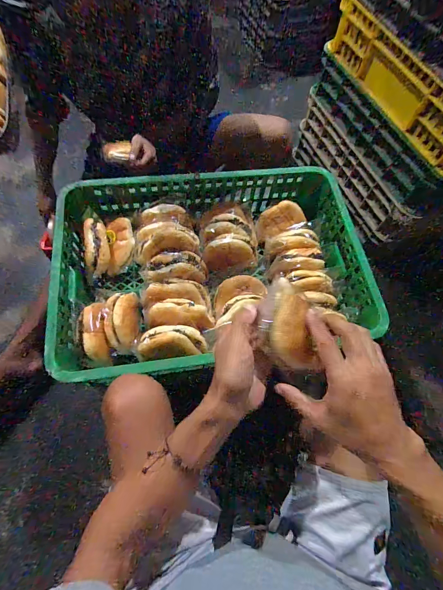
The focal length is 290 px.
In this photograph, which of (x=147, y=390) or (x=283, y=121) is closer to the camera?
(x=147, y=390)

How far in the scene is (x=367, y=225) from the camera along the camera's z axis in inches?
38.20

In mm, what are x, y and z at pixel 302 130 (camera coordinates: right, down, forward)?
(309, -632, 1106)

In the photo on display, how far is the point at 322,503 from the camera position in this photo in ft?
1.419

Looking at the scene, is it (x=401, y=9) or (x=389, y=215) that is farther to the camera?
(x=389, y=215)

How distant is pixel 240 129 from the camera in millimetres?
766

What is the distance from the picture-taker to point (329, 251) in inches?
27.67

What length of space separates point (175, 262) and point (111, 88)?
39.1 centimetres

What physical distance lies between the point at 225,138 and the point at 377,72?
0.441 metres

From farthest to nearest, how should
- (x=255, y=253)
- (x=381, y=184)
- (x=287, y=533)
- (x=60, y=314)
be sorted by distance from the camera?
(x=381, y=184), (x=255, y=253), (x=60, y=314), (x=287, y=533)

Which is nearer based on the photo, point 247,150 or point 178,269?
point 178,269

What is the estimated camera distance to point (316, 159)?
110.7 cm

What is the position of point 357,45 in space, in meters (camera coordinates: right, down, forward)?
(0.373, -0.689, 0.792)

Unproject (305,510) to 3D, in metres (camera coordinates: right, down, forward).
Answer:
(0.126, 0.323, 0.441)

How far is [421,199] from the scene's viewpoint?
0.778 metres

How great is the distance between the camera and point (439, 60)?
25.09 inches

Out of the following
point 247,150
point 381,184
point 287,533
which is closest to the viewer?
point 287,533

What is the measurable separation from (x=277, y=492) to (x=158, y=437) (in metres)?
0.207

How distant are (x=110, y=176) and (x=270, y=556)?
750 mm

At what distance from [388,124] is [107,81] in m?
0.727

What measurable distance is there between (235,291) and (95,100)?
0.496m

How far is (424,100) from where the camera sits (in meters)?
0.691

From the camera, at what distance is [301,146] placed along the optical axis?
1.149 m
